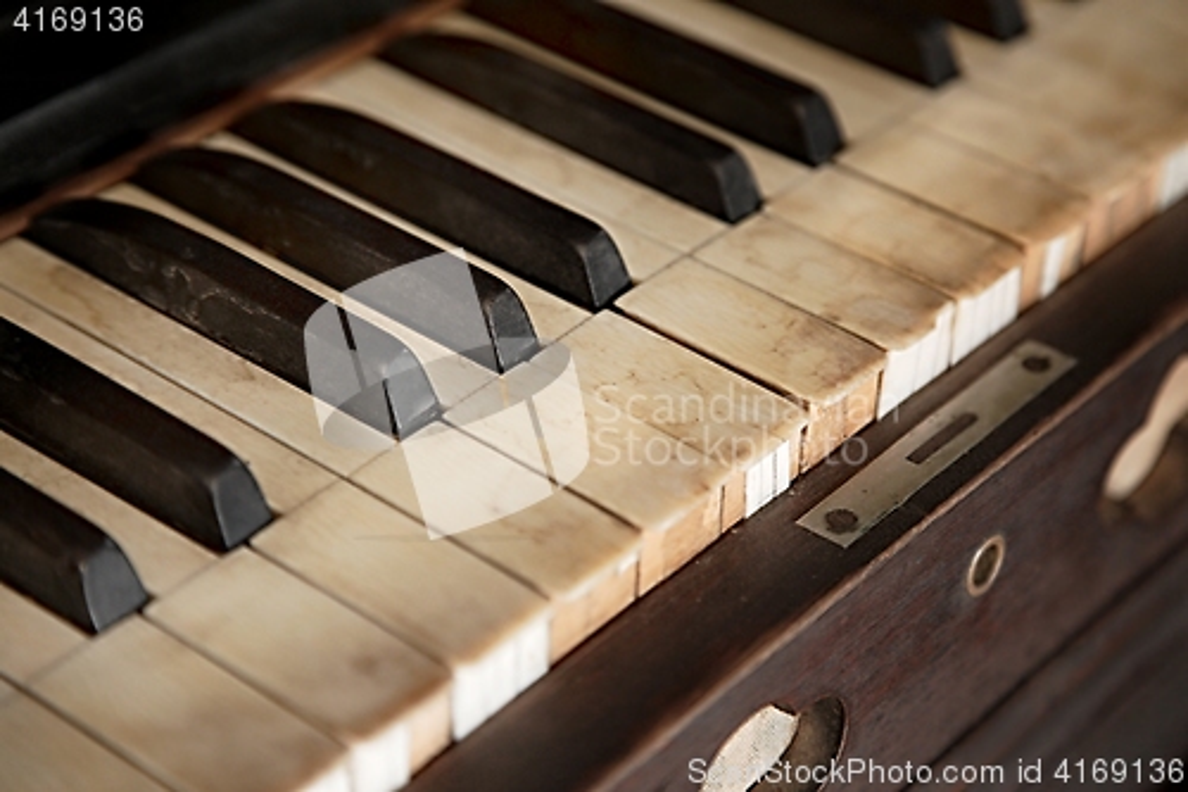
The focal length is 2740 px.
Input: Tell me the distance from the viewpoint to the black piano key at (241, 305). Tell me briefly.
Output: 0.501 m from the camera.
